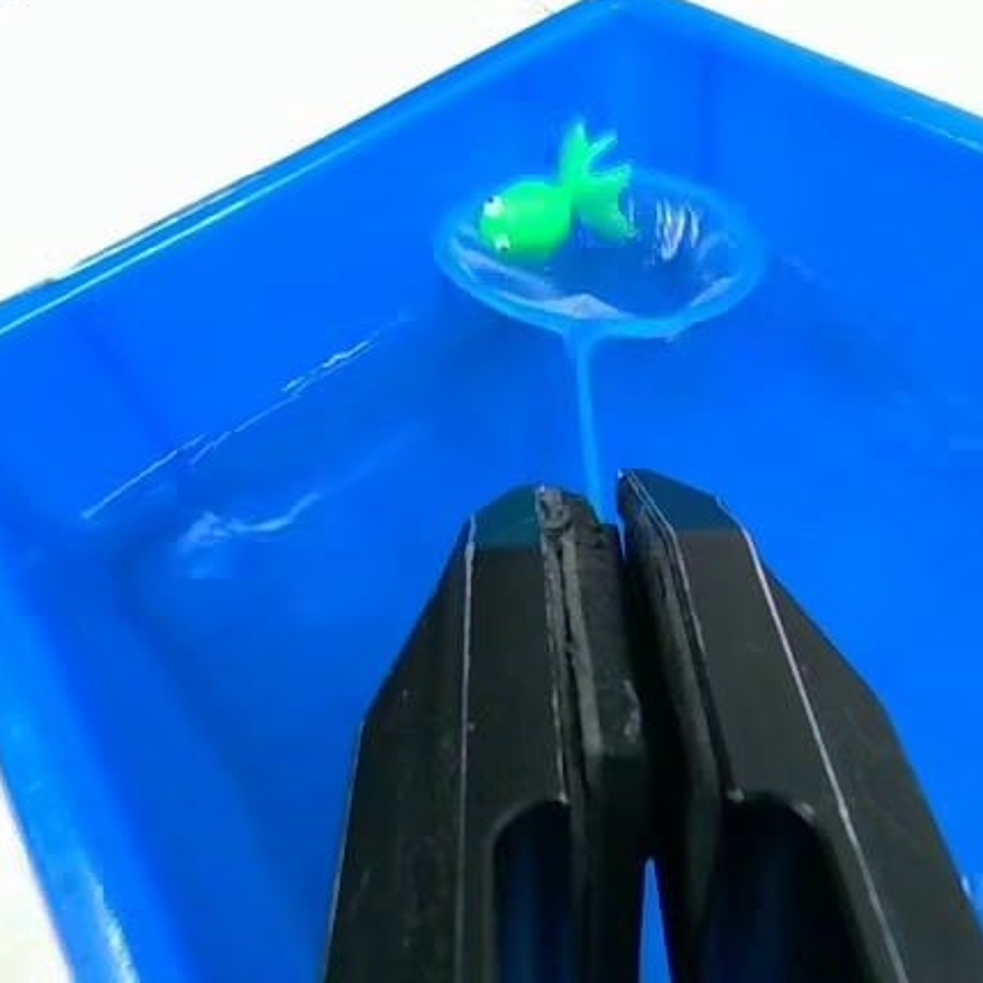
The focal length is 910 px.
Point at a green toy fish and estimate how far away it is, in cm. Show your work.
Position in the image: (527, 219)
Opposite edges: (481, 214), (629, 172)
Apparent size = sqrt((629 - 481)^2 + (214 - 172)^2) = 154 px
Real size ≈ 4.0 cm
Depth = focal length * real size / apparent size = 910 * 4.0 / 154 = 23.6 cm
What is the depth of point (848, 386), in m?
0.224
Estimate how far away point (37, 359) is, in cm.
19.3
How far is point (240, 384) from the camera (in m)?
0.224
